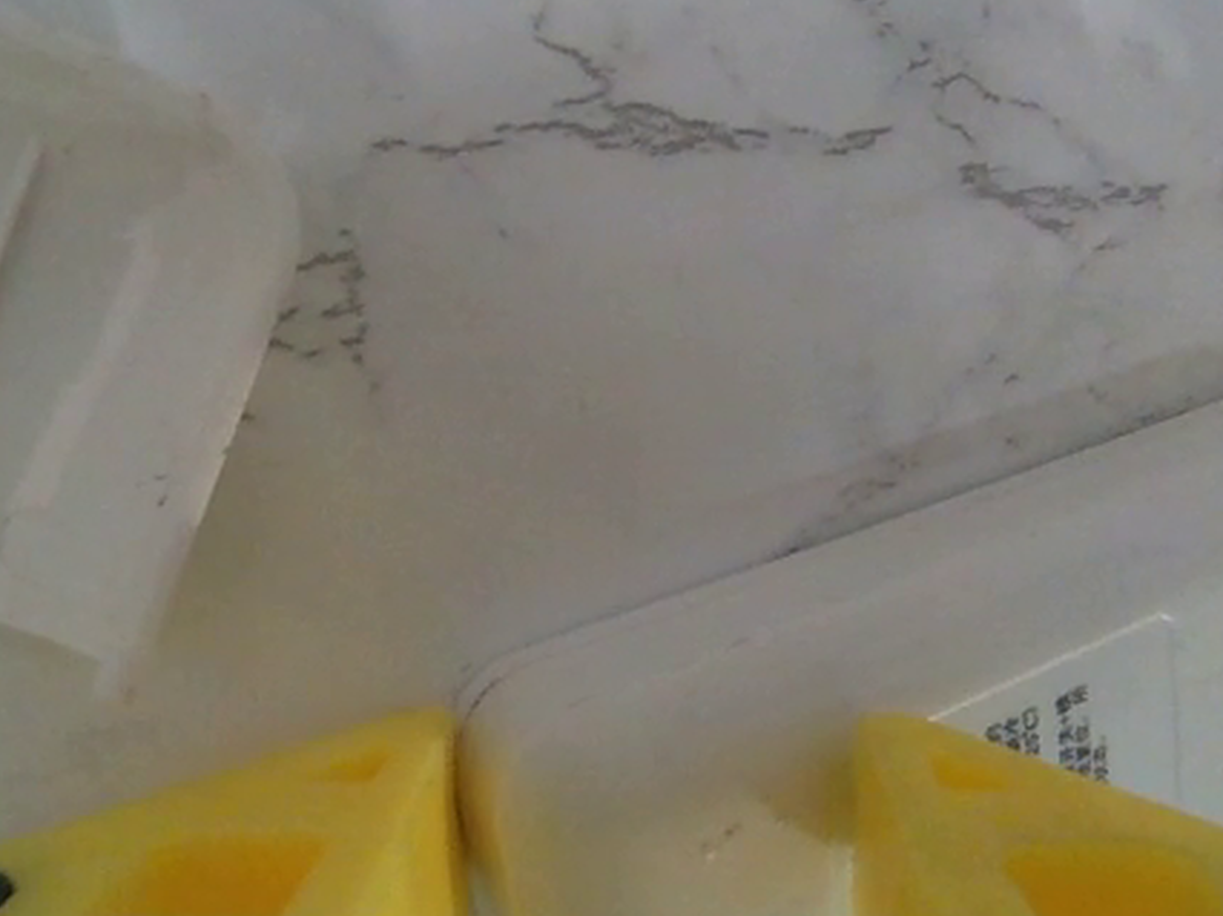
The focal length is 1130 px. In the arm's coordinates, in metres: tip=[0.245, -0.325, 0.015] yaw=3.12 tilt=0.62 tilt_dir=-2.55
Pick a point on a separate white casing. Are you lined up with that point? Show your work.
Separate white casing: pixel (15, 254)
Going straight down, the gripper lands at: (659, 770)
Gap right in the picture: about -0.045 m
Gap up in the picture: about 0.043 m
Picture right, in the arm's axes = (cos(yaw), sin(yaw)) = (cos(3.12), sin(3.12)) = (-1.000, 0.022)
Picture up, in the arm's axes = (-sin(yaw), cos(yaw)) = (-0.022, -1.000)
Move = gap right * picture right + gap up * picture up = -0.045 * (-1.000, 0.022) + 0.043 * (-0.022, -1.000) = (0.044, -0.044) m
Target = tip + move = (0.245, -0.325) + (0.044, -0.044) = (0.289, -0.369) m
Length of the move = sqrt(0.044^2 + (-0.044)^2) = 0.062 m
Lined up (within 0.02 m)? 0.062 >= 0.02, so no
